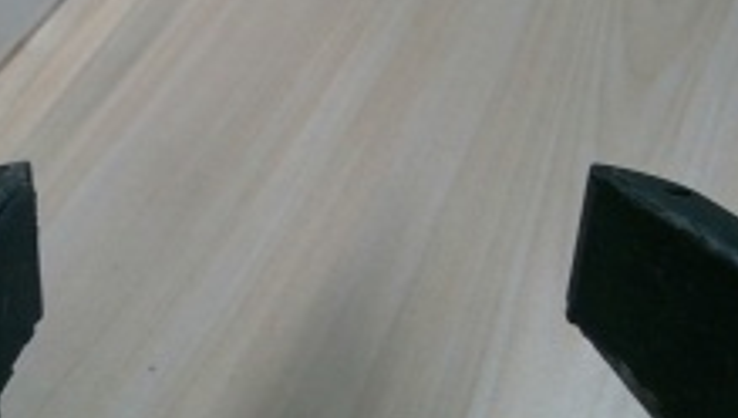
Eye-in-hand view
Question: The point at (416, 281) or the point at (554, 8): which one is nearer the camera?
Answer: the point at (416, 281)

Question: What's the range from the camera to the point at (709, 150)?
Answer: around 0.217m

Question: Tell me whether the point at (722, 69) is closer to the camera than the point at (85, 153).
Answer: no

Question: What's the length of the vector from the point at (722, 69) to the point at (416, 281)?
Answer: around 0.123m

Question: What is the distance between the camera and the point at (436, 116)?
Answer: around 0.205m

Question: Can you tell how far the point at (62, 176) is from the camera?
Answer: around 0.174m

Question: From the point at (85, 153), how far is the point at (62, 176)?
Answer: around 0.009m

